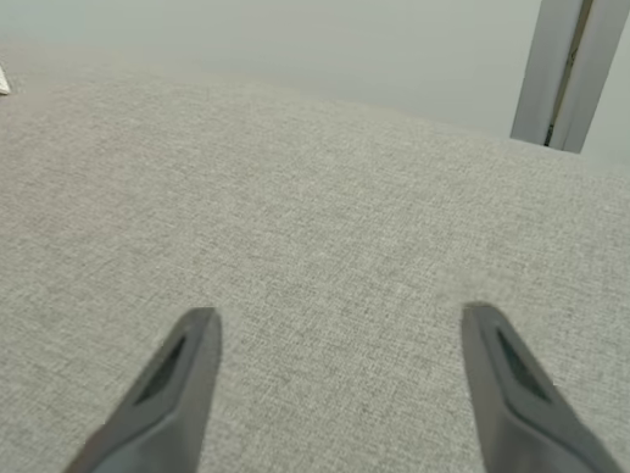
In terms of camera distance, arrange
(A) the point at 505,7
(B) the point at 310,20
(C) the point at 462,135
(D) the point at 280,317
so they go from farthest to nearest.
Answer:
1. (B) the point at 310,20
2. (A) the point at 505,7
3. (C) the point at 462,135
4. (D) the point at 280,317

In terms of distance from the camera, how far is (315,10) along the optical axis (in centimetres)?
68.9

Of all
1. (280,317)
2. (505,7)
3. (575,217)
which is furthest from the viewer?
(505,7)

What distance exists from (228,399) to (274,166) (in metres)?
0.143

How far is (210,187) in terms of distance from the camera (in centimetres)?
26.9

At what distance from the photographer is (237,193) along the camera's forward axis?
264 mm

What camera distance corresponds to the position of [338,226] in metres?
0.246

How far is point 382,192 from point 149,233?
0.338 feet

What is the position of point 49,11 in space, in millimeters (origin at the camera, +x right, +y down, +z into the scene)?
(-385, -326, 886)

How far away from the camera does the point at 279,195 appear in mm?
263

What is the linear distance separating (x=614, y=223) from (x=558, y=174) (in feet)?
0.174

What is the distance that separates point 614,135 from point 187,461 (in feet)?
2.035

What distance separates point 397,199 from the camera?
266 mm

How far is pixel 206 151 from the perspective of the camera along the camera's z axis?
300 mm

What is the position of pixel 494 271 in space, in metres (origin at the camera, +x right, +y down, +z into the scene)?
(0.067, 0.013, 0.223)

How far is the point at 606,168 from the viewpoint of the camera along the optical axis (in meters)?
0.322

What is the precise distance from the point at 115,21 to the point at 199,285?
73.8 cm

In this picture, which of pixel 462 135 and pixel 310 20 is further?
pixel 310 20

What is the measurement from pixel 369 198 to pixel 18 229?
0.145m

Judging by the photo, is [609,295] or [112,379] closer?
[112,379]

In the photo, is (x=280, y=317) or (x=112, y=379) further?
(x=280, y=317)

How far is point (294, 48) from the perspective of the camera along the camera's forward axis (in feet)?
2.376

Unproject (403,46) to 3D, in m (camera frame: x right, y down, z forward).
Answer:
(0.096, -0.203, 0.659)
